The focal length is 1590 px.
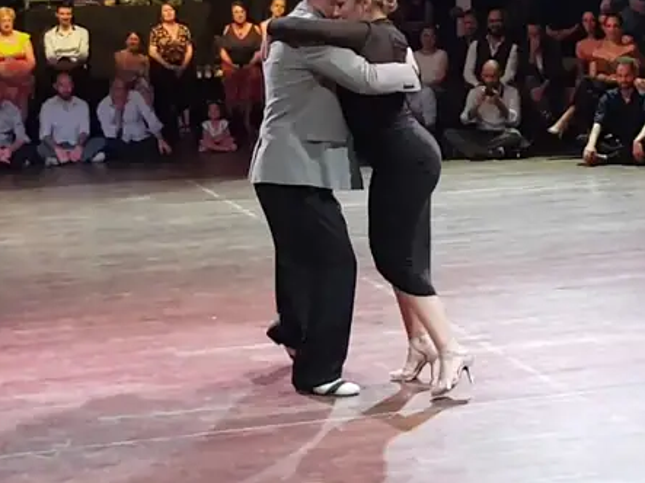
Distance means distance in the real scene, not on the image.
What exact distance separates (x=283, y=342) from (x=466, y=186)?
5151 mm

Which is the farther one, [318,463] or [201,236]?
[201,236]

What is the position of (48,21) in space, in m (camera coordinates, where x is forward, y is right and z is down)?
(13.15, -2.24, -1.81)

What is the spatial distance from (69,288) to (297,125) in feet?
7.82

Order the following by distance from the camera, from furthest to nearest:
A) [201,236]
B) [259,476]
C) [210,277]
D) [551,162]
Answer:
1. [551,162]
2. [201,236]
3. [210,277]
4. [259,476]

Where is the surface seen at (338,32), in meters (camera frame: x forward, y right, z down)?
(4.25, 0.04, -0.56)

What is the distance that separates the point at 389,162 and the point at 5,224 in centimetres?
465

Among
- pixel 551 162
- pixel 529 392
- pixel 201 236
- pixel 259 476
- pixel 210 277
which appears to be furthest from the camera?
pixel 551 162

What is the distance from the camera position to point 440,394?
4.49m

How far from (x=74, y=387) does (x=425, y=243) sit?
1176 millimetres

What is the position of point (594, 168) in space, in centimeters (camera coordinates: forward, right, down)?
(1061, 183, -50)

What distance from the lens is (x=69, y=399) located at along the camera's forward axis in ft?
15.4

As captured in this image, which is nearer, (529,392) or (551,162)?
(529,392)

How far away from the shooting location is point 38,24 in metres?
13.2

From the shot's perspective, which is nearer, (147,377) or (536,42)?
(147,377)

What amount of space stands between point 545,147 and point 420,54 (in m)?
1.37

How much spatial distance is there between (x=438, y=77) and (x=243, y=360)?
776 cm

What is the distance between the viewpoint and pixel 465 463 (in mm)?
3837

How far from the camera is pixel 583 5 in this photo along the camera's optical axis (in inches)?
512

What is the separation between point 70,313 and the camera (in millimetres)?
6011

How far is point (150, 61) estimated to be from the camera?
42.7ft

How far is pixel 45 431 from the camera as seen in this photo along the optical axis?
14.2ft

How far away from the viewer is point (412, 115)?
14.9 ft
